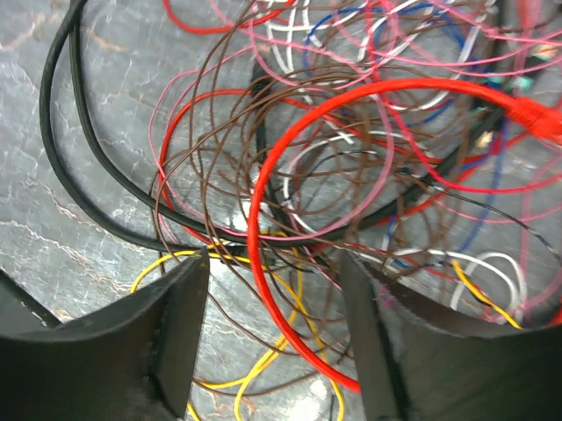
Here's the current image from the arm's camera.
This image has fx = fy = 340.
Pixel (416, 367) from pixel (152, 338), distance (millimetres)? Leave out the unit.
57
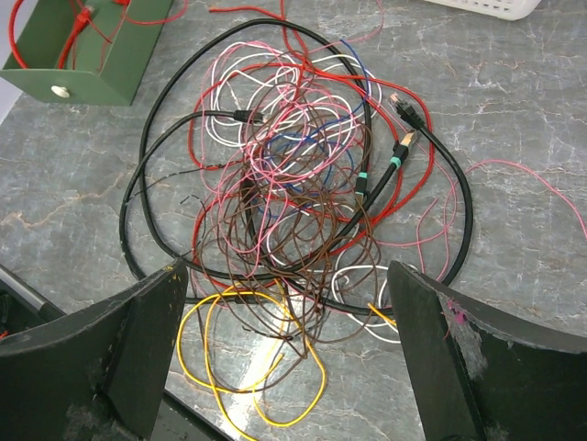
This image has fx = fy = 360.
Pixel (291, 57) from pixel (402, 243), distance (millimetres)? Leave out the unit.
257
